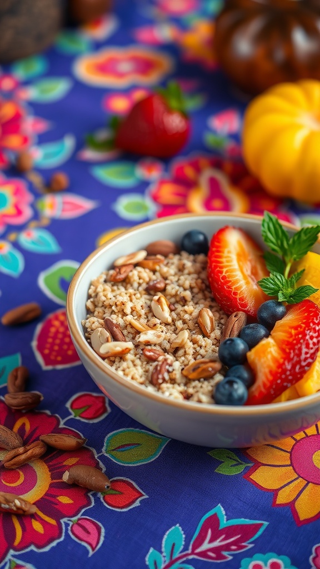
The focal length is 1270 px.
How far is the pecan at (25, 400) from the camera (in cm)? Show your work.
Opposite edges: (3, 399), (42, 399)
True span ≈ 2.0 cm
Span in pixels = 42 − 3 = 39 px
Depth = focal length × true span ÷ span in pixels = 1270 × 2.0 ÷ 39 = 65.1 cm
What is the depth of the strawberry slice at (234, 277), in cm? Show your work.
Opposite edges: (228, 226), (230, 314)
True span ≈ 4.6 cm
Span in pixels = √((230 − 228)² + (314 − 226)²) = 88 px
Depth = focal length × true span ÷ span in pixels = 1270 × 4.6 ÷ 88 = 66.4 cm
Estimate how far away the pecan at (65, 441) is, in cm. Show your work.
Opposite edges: (39, 438), (84, 444)
True span ≈ 2.3 cm
Span in pixels = √((84 − 39)² + (444 − 438)²) = 45 px
Depth = focal length × true span ÷ span in pixels = 1270 × 2.3 ÷ 45 = 64.9 cm
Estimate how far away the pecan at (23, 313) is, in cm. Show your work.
Opposite edges: (0, 320), (41, 309)
True span ≈ 2.3 cm
Span in pixels = √((41 − 0)² + (320 − 309)²) = 42 px
Depth = focal length × true span ÷ span in pixels = 1270 × 2.3 ÷ 42 = 69.5 cm
